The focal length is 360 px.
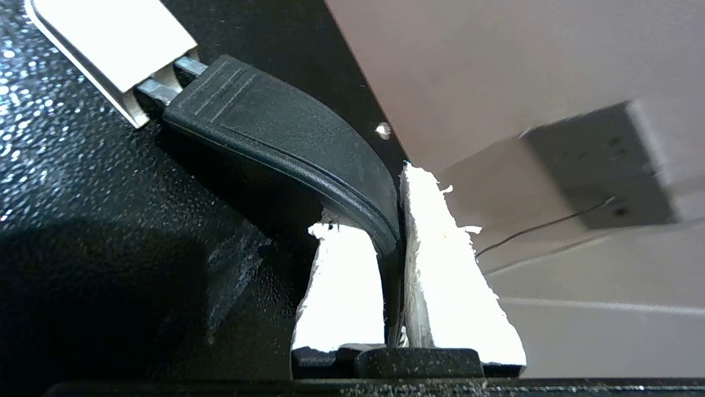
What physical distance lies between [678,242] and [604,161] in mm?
162

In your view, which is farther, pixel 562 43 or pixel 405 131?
pixel 405 131

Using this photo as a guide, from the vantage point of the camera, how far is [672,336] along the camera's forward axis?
52.5 centimetres

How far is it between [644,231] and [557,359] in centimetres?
30.0

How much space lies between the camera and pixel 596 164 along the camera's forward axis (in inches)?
14.72

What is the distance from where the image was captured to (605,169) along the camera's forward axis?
374mm

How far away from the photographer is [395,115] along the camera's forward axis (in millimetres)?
414

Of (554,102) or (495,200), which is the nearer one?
(554,102)

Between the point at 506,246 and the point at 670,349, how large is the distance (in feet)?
0.935

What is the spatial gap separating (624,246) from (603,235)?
0.033 m

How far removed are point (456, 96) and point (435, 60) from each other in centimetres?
4.5

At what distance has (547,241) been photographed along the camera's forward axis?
1.651 feet

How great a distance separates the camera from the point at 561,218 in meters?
0.456

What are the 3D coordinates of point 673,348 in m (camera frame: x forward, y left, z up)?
(0.523, -0.479, -0.222)

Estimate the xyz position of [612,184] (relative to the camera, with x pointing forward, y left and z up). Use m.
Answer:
(0.385, -0.285, 0.017)

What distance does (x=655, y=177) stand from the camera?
360mm

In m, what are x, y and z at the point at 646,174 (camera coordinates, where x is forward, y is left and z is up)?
(0.360, -0.303, 0.026)

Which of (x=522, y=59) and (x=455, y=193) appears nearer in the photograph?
(x=522, y=59)

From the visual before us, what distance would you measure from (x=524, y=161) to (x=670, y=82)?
14.5 centimetres

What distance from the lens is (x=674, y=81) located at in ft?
0.943

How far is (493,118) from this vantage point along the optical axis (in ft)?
1.241
